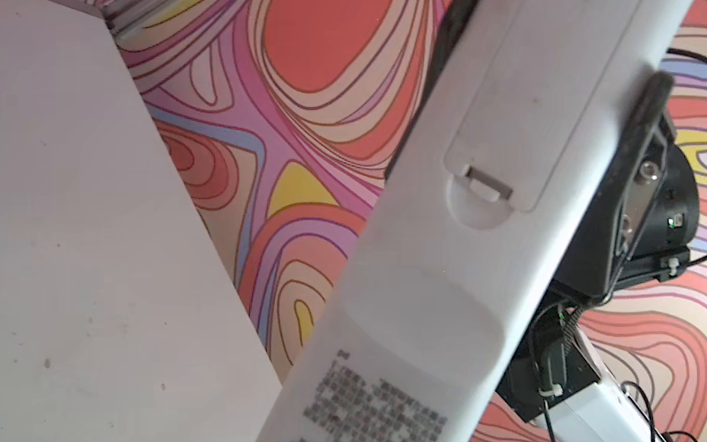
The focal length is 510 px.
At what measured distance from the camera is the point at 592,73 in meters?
0.118

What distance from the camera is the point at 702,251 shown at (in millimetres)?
644

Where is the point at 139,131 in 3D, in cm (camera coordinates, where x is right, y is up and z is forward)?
(-28.0, 11.0, 74.1)

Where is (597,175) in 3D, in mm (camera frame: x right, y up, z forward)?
(61, 10, 120)

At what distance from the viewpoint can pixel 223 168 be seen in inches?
32.78

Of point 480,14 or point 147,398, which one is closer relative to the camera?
point 480,14

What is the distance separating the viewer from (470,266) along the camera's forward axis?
0.404ft

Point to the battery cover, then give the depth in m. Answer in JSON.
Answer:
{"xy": [545, 63], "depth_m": 0.122}

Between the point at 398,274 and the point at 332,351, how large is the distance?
0.025 m

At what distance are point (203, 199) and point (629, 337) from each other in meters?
0.675

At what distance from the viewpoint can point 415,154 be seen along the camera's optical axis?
0.434 ft

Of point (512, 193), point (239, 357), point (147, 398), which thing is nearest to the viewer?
point (512, 193)

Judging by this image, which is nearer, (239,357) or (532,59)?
(532,59)

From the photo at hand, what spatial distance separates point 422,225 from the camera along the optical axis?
128 mm

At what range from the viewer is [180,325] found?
2.110ft

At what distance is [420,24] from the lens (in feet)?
2.391

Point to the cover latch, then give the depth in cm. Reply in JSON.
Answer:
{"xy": [484, 185], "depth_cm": 12.4}

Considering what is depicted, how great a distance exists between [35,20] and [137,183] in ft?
0.650

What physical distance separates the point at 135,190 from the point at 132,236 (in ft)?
0.227
